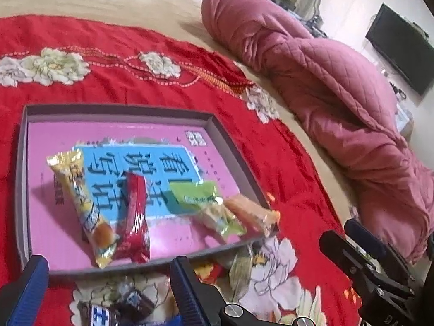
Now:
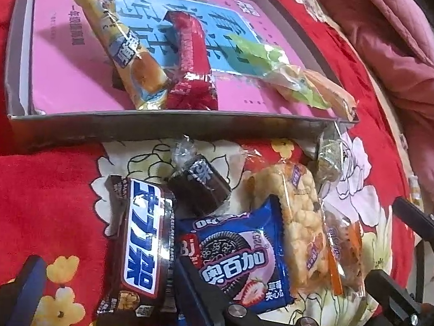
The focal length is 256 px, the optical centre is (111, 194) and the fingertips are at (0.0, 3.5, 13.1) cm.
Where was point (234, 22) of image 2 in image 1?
[180, 161]
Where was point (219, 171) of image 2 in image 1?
[148, 295]
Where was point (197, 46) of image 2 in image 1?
[140, 210]
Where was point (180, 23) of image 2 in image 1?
[131, 186]
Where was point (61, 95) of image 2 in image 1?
[49, 248]
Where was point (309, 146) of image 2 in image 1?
[229, 262]
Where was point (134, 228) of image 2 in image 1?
out of view
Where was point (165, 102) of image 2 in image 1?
[114, 254]
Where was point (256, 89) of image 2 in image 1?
[187, 226]
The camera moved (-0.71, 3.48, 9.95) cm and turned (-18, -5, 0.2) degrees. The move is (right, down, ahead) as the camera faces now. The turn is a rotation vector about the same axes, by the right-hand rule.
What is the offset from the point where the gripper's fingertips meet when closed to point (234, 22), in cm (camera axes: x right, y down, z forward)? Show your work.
Same point in image 1: (180, 161)
Lens distortion: too large to triangulate
Estimated depth ~ 20.4 cm
Right of the camera ~ 13.1 cm
Down from the camera ~ -18.2 cm
From the fingertips = (right, down, depth) - fingertips = (13.1, -18.2, 20.4) - (0.0, 3.5, 13.1) = (13.1, -21.7, 7.3) cm
Is that point where the fingertips would close? no
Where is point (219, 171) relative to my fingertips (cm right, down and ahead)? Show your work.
Same point in image 1: (148, 295)
Lens distortion: small
Without the rotation = (148, 295) rotated by (18, 5, -0.2) degrees = (168, 210)
Parallax in x = 168 - 219 = -51 px
Pixels from centre = 168 - 111 = 57 px
Depth = (focal length * move right - pixels from centre * move ahead) / parallax = (256 * (-0.71) - 57 * 9.95) / (-51) = (-181.76 - 567.15) / (-51) = -748.91 / (-51) = 14.7 cm
Right of the camera ~ 6.6 cm
Down from the camera ~ -1.4 cm
From the fingertips = (right, down, depth) - fingertips = (6.6, -1.4, 14.7) - (0.0, 3.5, 13.1) = (6.6, -4.9, 1.6) cm
Is that point where the fingertips would close? no
